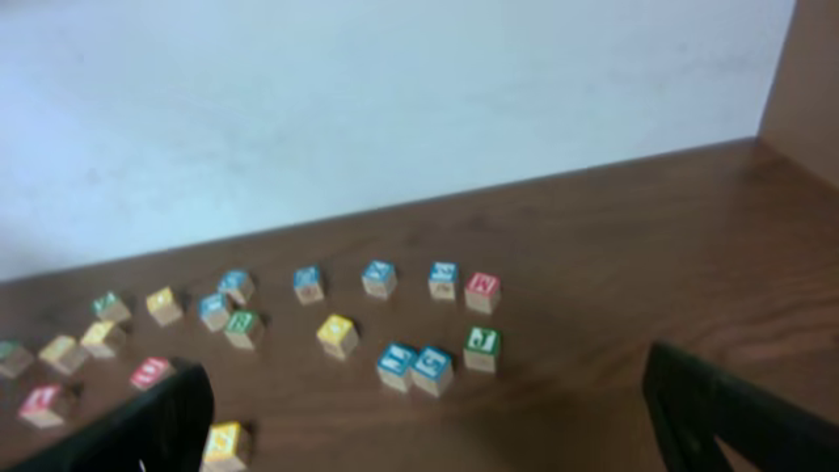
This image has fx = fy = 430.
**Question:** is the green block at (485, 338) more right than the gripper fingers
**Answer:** Yes.

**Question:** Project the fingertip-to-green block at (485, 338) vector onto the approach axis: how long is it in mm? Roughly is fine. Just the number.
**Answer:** 264

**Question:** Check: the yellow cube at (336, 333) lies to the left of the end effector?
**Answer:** Yes.

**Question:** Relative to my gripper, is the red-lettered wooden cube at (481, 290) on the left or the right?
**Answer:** right

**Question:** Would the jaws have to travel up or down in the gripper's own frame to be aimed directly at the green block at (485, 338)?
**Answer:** down

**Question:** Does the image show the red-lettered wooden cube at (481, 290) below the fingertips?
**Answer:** No.

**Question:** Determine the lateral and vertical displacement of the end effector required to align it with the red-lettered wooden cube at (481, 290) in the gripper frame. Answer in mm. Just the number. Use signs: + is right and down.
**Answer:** [70, 178]

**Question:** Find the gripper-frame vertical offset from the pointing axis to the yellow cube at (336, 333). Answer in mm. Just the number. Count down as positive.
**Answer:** 212

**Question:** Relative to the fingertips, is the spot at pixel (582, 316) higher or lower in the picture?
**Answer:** Higher.

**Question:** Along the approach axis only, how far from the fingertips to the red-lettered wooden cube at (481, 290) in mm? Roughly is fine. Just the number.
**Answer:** 326

